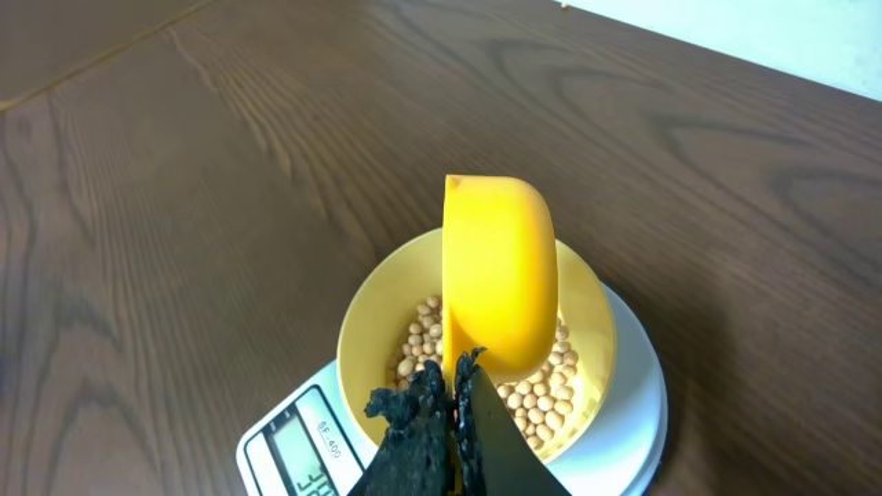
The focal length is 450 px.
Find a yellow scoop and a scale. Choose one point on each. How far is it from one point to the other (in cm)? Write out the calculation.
Yellow scoop: at (500, 255), depth: about 11.1 cm
Scale: at (305, 453), depth: about 24.2 cm
Difference across the image: about 14.1 cm
Depth difference = 24.2 - 11.1 = 13.1 cm
Straight-line distance = sqrt(difference across the image^2 + depth difference^2) = sqrt(14.1^2 + 13.1^2) = 19.2 cm
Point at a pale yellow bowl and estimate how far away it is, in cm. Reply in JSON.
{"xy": [403, 281], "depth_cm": 23.4}
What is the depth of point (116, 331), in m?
0.351
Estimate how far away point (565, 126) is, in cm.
37.5
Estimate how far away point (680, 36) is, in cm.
40.7
